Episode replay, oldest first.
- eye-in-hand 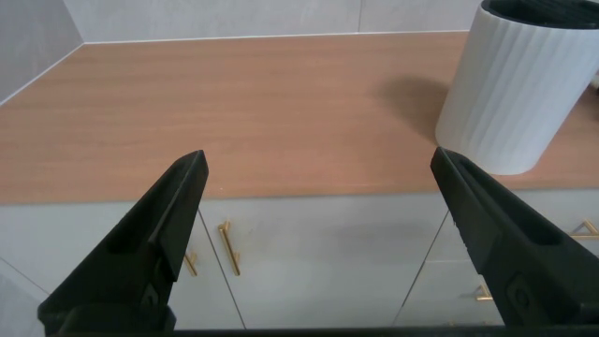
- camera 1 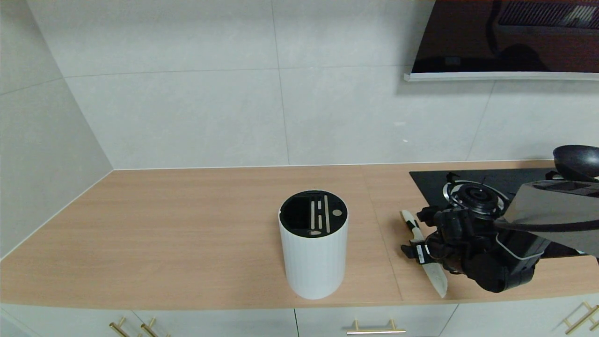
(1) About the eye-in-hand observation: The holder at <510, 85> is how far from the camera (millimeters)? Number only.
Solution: 320
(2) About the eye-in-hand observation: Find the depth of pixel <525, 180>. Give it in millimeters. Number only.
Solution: 393
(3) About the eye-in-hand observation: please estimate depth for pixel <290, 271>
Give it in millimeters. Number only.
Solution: 584
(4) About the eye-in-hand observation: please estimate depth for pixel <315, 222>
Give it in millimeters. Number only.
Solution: 460
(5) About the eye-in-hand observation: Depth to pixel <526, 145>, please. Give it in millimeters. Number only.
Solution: 359
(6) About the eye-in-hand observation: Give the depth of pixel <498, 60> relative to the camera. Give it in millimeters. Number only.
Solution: 317
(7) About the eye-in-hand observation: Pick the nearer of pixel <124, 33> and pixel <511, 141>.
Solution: pixel <511, 141>
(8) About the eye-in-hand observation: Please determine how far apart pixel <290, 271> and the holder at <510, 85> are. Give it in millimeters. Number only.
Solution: 455
